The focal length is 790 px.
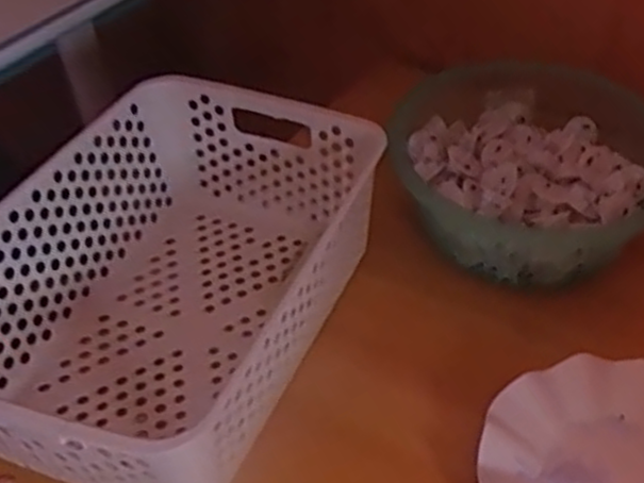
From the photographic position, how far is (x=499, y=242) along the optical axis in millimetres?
594

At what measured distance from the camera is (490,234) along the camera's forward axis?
0.59m

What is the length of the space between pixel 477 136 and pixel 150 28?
0.39 m

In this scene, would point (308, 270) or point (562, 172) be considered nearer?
point (308, 270)

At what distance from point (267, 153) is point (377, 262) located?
12.9cm

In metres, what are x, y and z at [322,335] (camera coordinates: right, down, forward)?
(0.001, 0.071, 0.603)

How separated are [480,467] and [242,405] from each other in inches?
6.16

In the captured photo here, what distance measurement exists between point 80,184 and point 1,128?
52.3cm

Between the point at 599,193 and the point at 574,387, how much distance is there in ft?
0.61

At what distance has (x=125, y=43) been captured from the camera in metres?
0.91

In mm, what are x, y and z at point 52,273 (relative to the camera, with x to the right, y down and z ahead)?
(-188, 24, 608)

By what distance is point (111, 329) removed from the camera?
0.62m

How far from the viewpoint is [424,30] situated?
134.2cm

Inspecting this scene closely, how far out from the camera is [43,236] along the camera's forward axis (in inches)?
23.30

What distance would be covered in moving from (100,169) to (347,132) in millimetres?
187

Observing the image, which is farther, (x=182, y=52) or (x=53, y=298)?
(x=182, y=52)

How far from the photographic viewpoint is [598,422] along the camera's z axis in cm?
52.3

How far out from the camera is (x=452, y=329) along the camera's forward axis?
586 mm

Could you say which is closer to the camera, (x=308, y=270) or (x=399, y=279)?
(x=308, y=270)

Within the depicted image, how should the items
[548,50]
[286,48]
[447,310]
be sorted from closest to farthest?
[447,310] < [548,50] < [286,48]

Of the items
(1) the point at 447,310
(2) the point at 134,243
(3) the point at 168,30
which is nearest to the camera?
(1) the point at 447,310

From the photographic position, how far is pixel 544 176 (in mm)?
642

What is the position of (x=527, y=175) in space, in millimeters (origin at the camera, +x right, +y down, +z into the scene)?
(170, -55, 634)
